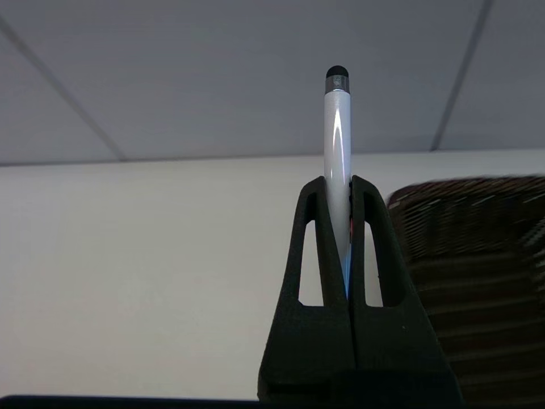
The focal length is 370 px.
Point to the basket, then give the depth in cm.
(515, 272), 36 cm
